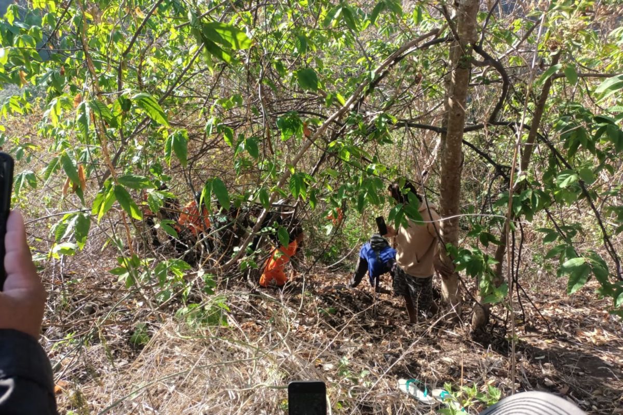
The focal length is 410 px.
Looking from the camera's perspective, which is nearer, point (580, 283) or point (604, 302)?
point (580, 283)

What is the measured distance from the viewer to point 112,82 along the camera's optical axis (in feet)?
10.3

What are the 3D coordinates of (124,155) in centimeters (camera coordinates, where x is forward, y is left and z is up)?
(326, 149, 42)

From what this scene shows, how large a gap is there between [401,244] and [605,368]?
2066mm

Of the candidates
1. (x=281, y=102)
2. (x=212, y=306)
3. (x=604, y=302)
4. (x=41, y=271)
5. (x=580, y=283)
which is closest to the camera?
(x=580, y=283)

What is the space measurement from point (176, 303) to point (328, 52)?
3710 millimetres

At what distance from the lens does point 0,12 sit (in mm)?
4527

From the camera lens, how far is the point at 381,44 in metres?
4.34

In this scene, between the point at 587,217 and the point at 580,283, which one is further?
the point at 587,217

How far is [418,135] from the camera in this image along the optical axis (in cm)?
505

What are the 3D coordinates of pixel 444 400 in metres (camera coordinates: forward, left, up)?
(2.14, -0.70, -1.01)

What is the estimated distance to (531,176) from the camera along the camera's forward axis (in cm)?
293

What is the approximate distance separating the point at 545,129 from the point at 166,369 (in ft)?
13.0

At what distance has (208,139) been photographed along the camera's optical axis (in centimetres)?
451

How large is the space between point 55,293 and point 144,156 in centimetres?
129

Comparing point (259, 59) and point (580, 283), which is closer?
point (580, 283)

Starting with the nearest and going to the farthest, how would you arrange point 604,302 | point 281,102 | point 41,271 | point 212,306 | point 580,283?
point 580,283 < point 212,306 < point 41,271 < point 281,102 < point 604,302

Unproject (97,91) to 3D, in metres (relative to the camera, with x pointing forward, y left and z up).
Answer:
(2.30, 1.20, 0.65)

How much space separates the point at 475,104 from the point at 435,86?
1604mm

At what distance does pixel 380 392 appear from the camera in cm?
238

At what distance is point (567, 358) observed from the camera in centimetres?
375

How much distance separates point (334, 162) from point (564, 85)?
1897mm

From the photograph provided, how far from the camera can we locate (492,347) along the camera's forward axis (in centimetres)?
377
